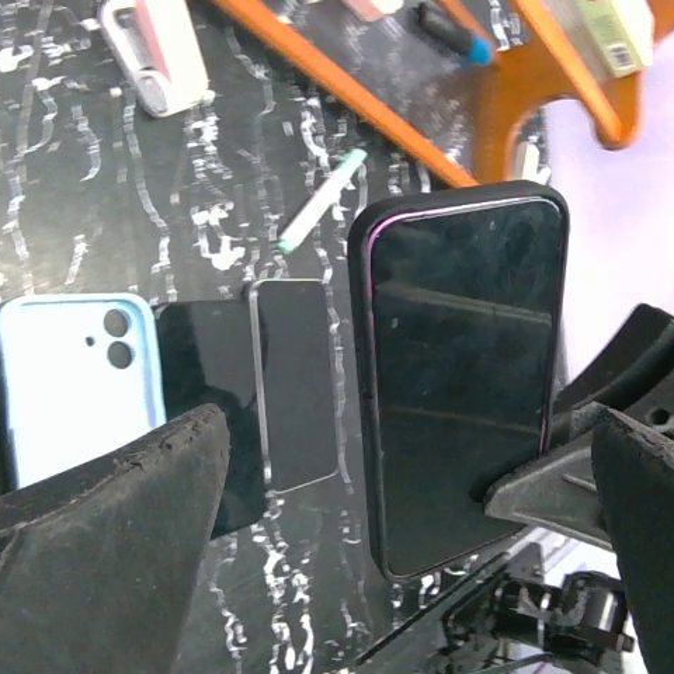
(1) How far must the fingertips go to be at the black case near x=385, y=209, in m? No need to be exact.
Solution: 0.06 m.
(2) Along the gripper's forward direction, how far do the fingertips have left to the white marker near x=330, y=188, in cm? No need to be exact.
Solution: 31 cm.
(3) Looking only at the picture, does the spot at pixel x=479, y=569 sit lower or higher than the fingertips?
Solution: Lower.
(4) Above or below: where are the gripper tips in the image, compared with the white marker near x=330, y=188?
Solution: Below.
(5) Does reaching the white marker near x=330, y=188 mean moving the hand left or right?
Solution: Left.
